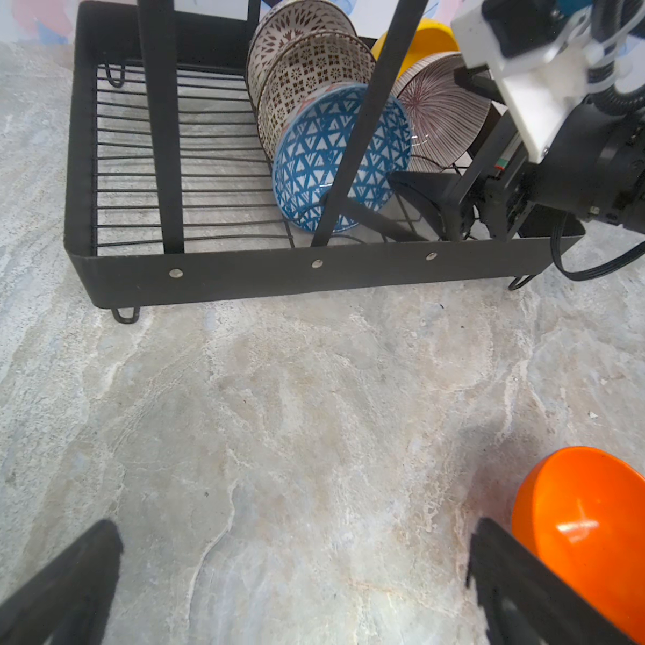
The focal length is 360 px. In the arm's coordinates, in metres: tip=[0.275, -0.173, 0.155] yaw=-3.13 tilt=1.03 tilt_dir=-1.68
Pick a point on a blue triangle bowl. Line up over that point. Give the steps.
Blue triangle bowl: at (307, 162)
Where the gripper would land: (244, 555)
Gap right in the picture ≈ 0.027 m
Gap up in the picture ≈ 0.249 m
Picture right, in the arm's axes = (cos(yaw), sin(yaw)) = (cos(-3.13), sin(-3.13)) = (-1.000, -0.012)
Picture up, in the arm's axes = (-sin(yaw), cos(yaw)) = (0.012, -1.000)
Move = gap right × picture right + gap up × picture up = 0.027 × (-1.000, -0.012) + 0.249 × (0.012, -1.000) = (-0.024, -0.249) m
Goal = tip + move = (0.275, -0.173) + (-0.024, -0.249) = (0.251, -0.422) m
Distance to move = √((-0.024)² + (-0.249)²) = 0.250 m
Lined up before moving (within 0.02 m)? 0.250 ≥ 0.02, so no
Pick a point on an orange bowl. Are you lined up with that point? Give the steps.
Orange bowl: at (615, 536)
Where the gripper would land: (244, 555)
Gap right in the picture ≈ 0.244 m
Gap up in the picture ≈ 0.008 m
Picture right, in the arm's axes = (cos(yaw), sin(yaw)) = (cos(-3.13), sin(-3.13)) = (-1.000, -0.012)
Picture up, in the arm's axes = (-sin(yaw), cos(yaw)) = (0.012, -1.000)
Move = gap right × picture right + gap up × picture up = 0.244 × (-1.000, -0.012) + 0.008 × (0.012, -1.000) = (-0.244, -0.011) m
Goal = tip + move = (0.275, -0.173) + (-0.244, -0.011) = (0.031, -0.184) m
Distance to move = √((-0.244)² + (-0.011)²) = 0.244 m
Lined up (within 0.02 m)? 0.244 ≥ 0.02, so no
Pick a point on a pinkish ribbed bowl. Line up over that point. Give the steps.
Pinkish ribbed bowl: at (441, 106)
Where the gripper would land: (244, 555)
Gap right in the picture ≈ 0.182 m
Gap up in the picture ≈ 0.390 m
Picture right, in the arm's axes = (cos(yaw), sin(yaw)) = (cos(-3.13), sin(-3.13)) = (-1.000, -0.012)
Picture up, in the arm's axes = (-sin(yaw), cos(yaw)) = (0.012, -1.000)
Move = gap right × picture right + gap up × picture up = 0.182 × (-1.000, -0.012) + 0.390 × (0.012, -1.000) = (-0.177, -0.392) m
Goal = tip + move = (0.275, -0.173) + (-0.177, -0.392) = (0.098, -0.565) m
Distance to move = √((-0.177)² + (-0.392)²) = 0.430 m
Lined up before moving (within 0.02 m)? 0.430 ≥ 0.02, so no
